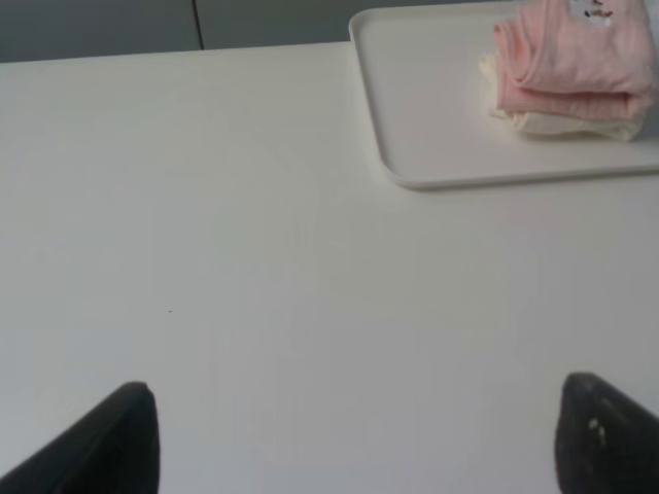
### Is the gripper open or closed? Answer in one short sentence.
The gripper is open.

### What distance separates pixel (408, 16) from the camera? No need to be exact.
About 69 cm.

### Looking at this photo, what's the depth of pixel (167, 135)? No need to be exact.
About 58 cm.

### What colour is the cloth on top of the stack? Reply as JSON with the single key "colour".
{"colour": "pink"}

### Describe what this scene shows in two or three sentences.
A mostly empty, pale tabletop is seen from above, with a shallow white tray at the top right. Folded cloths are stacked in the tray, a pink one with a small printed face on top of a cream one. Two dark, blurry gripper fingers show at the bottom corners.

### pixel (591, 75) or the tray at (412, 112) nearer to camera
Pixel (591, 75).

